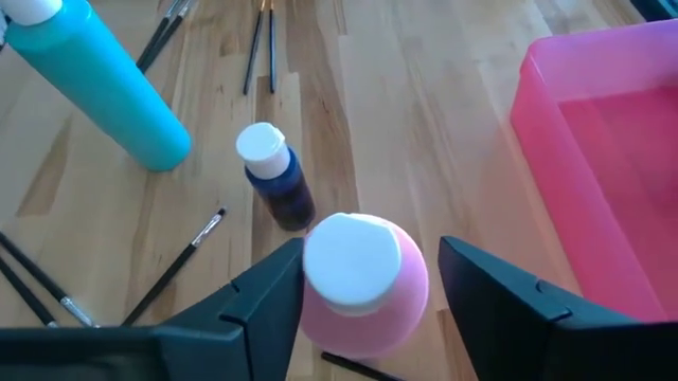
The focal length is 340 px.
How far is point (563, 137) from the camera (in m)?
0.224
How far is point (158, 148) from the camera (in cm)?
28.8
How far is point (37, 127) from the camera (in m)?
0.347
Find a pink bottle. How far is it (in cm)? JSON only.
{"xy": [366, 290], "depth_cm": 8.8}
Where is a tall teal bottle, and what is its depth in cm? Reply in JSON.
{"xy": [59, 36], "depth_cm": 19.4}
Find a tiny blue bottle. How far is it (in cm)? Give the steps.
Location: (273, 174)
Edge pixels: (256, 190), (299, 163)
Size in pixels = sqrt((299 - 256)**2 + (190 - 163)**2) = 51 px
Actual size ~ 3.1 cm
Distance from the camera = focal length * actual size / size in pixels = 340 * 3.1 / 51 = 20.7 cm
